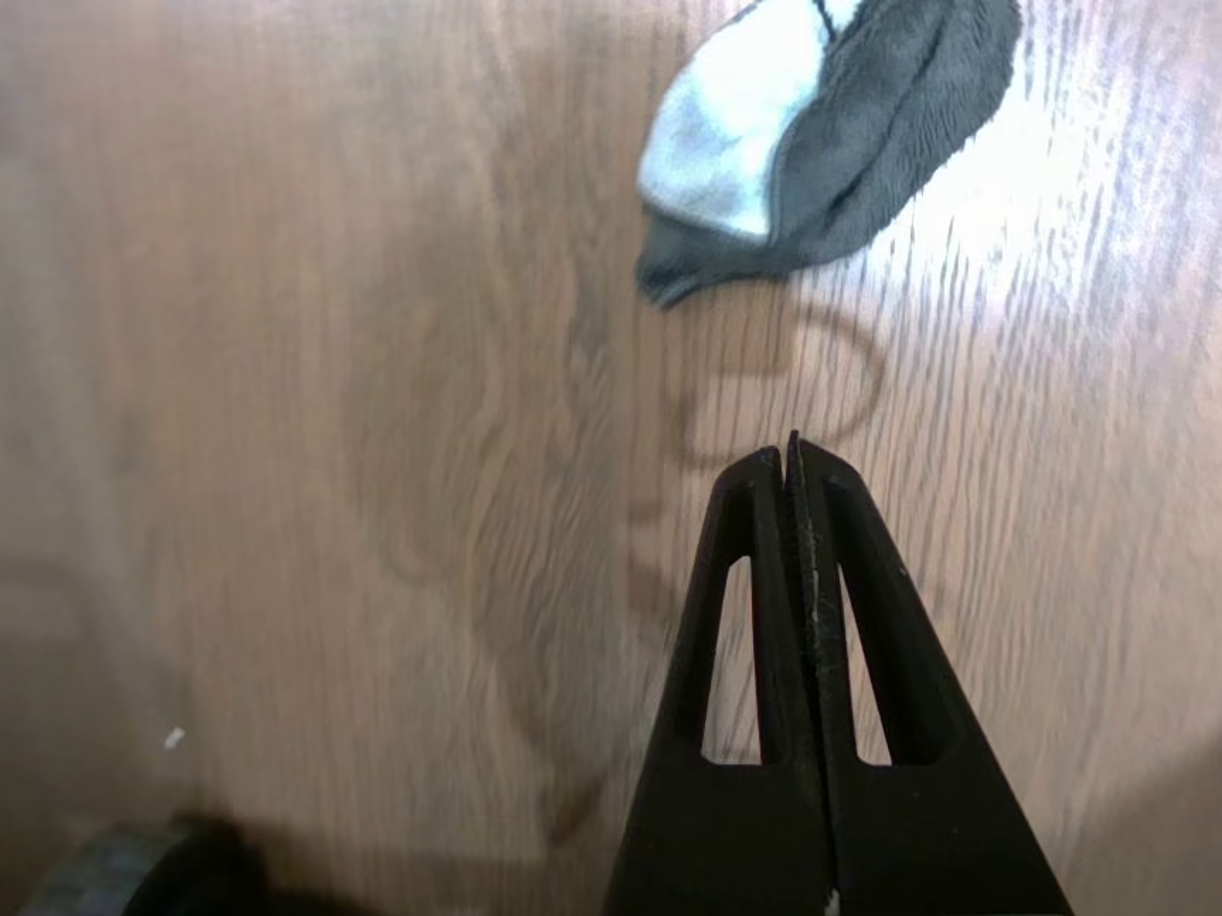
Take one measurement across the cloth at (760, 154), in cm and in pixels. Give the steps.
True size ≈ 11.9 cm
Edge pixels: (643, 154), (956, 154)
Size in the image = 956 - 643 = 313 px
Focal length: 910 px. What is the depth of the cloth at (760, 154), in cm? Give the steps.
Distance from the camera = focal length * true size / size in the image = 910 * 11.9 / 313 = 34.6 cm
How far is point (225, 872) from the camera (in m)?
0.498
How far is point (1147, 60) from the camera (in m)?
0.358
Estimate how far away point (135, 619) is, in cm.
48.1
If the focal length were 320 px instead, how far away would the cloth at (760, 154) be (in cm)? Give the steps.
Distance from the camera = focal length * true size / size in the image = 320 * 11.9 / 313 = 12.2 cm
